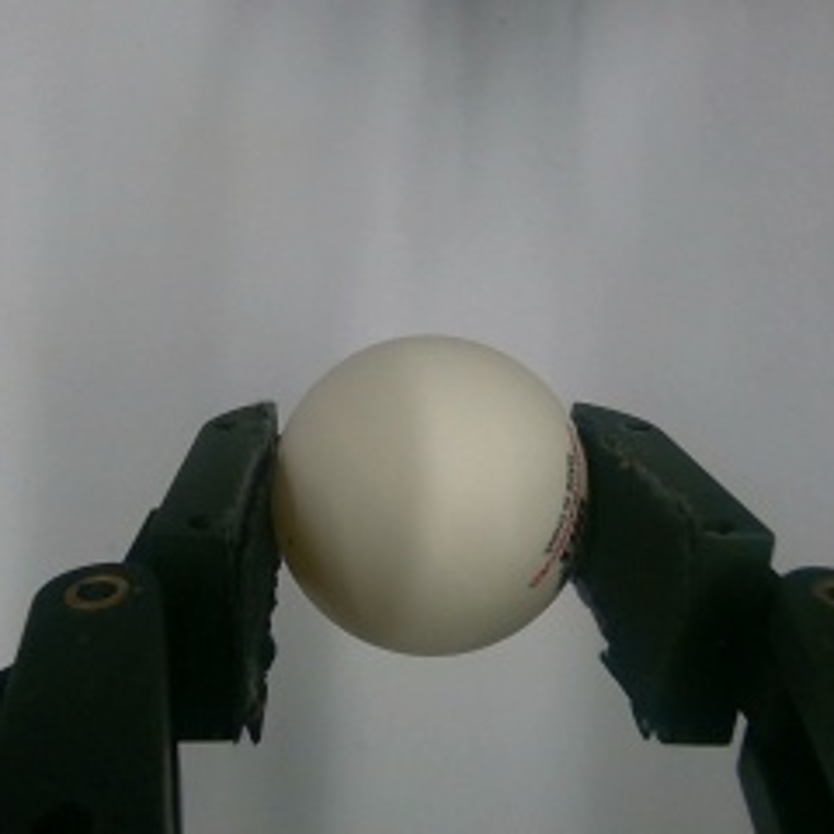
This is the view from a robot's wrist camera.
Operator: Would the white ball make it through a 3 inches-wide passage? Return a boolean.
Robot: True
